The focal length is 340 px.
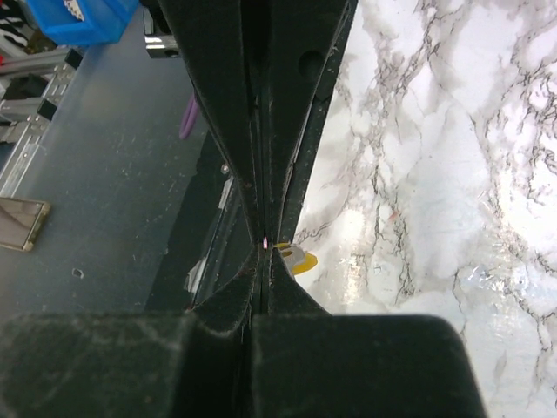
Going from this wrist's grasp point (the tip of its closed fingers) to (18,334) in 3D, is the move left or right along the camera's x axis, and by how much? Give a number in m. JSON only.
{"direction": "left", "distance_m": 0.020}

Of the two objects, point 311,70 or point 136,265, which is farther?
point 136,265

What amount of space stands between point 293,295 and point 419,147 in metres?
0.27

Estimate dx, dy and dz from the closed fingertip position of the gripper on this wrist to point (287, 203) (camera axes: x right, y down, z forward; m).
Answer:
(0.013, -0.028, 0.211)

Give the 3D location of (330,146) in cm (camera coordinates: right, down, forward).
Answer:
(5.2, -6.8, 36.1)

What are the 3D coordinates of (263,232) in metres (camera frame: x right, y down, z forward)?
(-0.007, 0.009, 0.142)

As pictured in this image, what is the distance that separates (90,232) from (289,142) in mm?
442

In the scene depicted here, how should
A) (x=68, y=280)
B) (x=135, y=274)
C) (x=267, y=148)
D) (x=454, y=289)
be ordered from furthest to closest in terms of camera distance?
1. (x=68, y=280)
2. (x=135, y=274)
3. (x=454, y=289)
4. (x=267, y=148)

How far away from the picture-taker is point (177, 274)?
0.38 metres

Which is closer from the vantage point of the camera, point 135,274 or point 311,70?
point 311,70

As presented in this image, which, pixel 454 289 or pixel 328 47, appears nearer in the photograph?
pixel 328 47

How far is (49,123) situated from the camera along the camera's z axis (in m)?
0.63

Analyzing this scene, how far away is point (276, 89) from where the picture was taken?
0.10 meters

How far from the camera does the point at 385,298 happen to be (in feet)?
0.93

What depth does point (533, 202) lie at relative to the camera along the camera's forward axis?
0.27 m

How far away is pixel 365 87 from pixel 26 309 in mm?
524

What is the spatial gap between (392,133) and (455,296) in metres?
0.16

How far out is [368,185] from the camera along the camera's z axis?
12.90 inches

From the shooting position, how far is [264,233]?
143 millimetres

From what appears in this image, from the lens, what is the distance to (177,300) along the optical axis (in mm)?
365

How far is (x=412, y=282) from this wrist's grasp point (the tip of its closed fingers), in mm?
179

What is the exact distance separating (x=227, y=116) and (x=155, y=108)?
45.2cm

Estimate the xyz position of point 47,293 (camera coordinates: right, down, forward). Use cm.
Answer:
(-31.6, 11.1, 45.7)

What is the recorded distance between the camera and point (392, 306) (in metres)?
0.28

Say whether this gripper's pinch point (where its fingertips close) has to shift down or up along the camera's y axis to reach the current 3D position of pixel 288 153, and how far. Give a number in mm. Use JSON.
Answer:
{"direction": "up", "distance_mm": 40}

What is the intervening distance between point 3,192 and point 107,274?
35.0 centimetres

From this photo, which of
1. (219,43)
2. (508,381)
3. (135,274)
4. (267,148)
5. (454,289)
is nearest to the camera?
(219,43)
